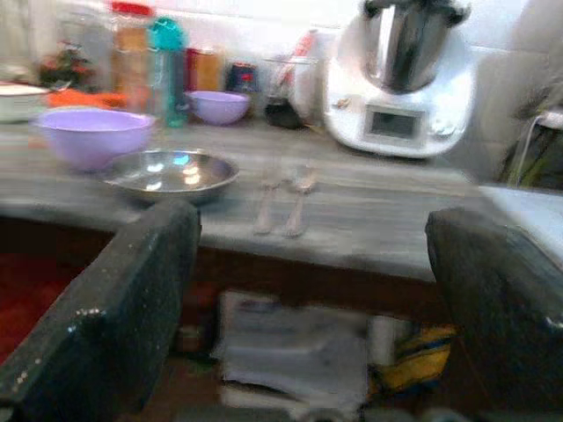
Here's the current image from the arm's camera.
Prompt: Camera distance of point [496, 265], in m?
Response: 0.071 meters

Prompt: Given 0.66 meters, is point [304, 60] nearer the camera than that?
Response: no

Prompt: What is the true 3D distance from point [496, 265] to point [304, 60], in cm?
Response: 89.3 centimeters

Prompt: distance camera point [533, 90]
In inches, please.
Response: 31.3 inches

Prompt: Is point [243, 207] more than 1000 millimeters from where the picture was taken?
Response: no

